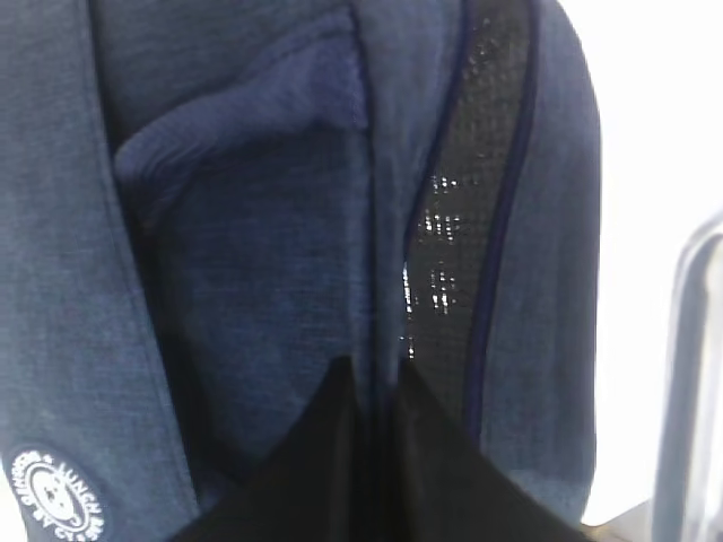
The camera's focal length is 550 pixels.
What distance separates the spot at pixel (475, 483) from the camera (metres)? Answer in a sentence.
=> The camera sees the spot at pixel (475, 483) at a depth of 0.073 metres.
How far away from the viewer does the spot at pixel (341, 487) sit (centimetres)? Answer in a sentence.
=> From the lens, the spot at pixel (341, 487) is about 7.6 centimetres away.
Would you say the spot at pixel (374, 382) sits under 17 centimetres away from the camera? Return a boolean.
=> true
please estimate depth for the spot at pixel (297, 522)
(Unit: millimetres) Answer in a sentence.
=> Relative to the camera, the spot at pixel (297, 522) sits at a depth of 64 millimetres.
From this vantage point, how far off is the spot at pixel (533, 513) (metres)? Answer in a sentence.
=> Along the camera's viewing axis, the spot at pixel (533, 513) is 0.066 metres out.
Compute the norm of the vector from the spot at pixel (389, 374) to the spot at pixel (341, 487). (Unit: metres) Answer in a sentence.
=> The Euclidean distance from the spot at pixel (389, 374) to the spot at pixel (341, 487) measures 0.032 metres.
